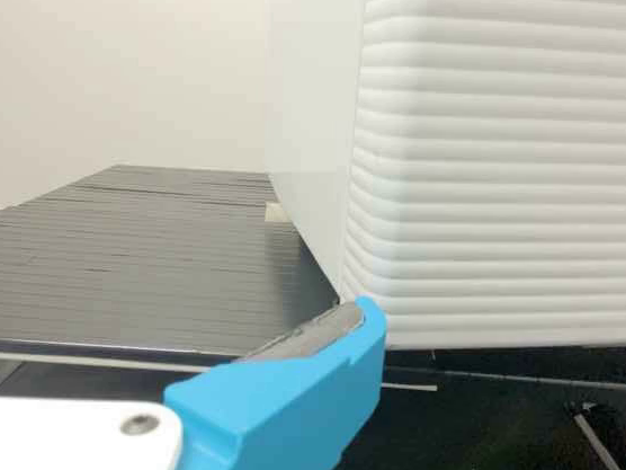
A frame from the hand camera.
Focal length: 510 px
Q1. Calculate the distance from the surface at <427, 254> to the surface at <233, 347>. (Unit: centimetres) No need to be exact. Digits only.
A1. 15

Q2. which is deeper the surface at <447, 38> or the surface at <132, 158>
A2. surface at <132, 158>

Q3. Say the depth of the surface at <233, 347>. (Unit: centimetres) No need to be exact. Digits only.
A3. 30

